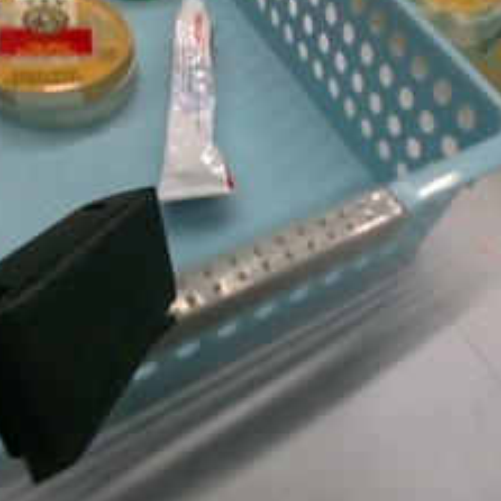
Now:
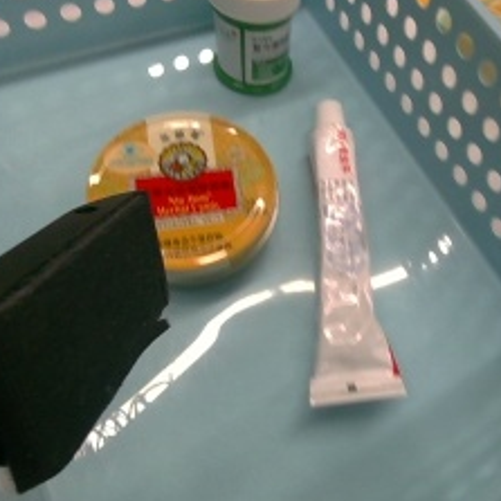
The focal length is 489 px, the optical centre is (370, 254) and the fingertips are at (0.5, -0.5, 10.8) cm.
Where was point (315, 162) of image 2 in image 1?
[173, 36]
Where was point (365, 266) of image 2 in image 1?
[209, 107]
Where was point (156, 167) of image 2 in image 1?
[19, 21]
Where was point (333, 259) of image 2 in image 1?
[181, 101]
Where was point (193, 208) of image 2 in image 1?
[51, 52]
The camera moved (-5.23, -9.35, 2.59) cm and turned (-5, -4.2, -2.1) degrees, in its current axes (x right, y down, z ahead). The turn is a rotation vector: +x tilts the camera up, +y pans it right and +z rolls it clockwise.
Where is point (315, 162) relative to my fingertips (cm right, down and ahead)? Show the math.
In image 1: (173, 36)
Lens distortion: small
Without the rotation = (173, 36) rotated by (5, 4.2, 2.1) degrees = (215, -17)
Disparity in y = -17 - 162 = -179 px
Pixels from centre = -17 - 254 = -271 px
Depth = (focal length × move down - pixels from centre × move ahead) / disparity = (489 × (-9.35) - (-271) × 2.59) / (-179) = (-4572.15 - (-701.89)) / (-179) = -3870.26 / (-179) = 21.6 cm
Right of the camera = (x - centre x) × depth / focal length = (315 - 370) × 21.6 / 489 = -2.4 cm
Down from the camera = (y - centre y) × depth / focal length = (162 - 254) × 21.6 / 489 = -4.1 cm
From the fingertips = (right, down, depth) - fingertips = (-2.4, -4.1, 21.6) - (0.5, -0.5, 10.8) = (-2.9, -3.6, 10.8) cm
Between the fingers? no
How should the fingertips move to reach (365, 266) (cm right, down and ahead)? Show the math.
In image 1: (209, 107)
Lens distortion: small
Without the rotation = (209, 107) rotated by (5, 4.2, 2.1) degrees = (250, 57)
Disparity in y = 57 - 266 = -209 px
Pixels from centre = 57 - 254 = -197 px
Depth = (focal length × move down - pixels from centre × move ahead) / disparity = (489 × (-9.35) - (-197) × 2.59) / (-209) = (-4572.15 - (-510.23)) / (-209) = -4061.92 / (-209) = 19.4 cm
Right of the camera = (x - centre x) × depth / focal length = (365 - 370) × 19.4 / 489 = -0.2 cm
Down from the camera = (y - centre y) × depth / focal length = (266 - 254) × 19.4 / 489 = 0.5 cm
From the fingertips = (right, down, depth) - fingertips = (-0.2, 0.5, 19.4) - (0.5, -0.5, 10.8) = (-0.7, 1.0, 8.6) cm
Between the fingers? no
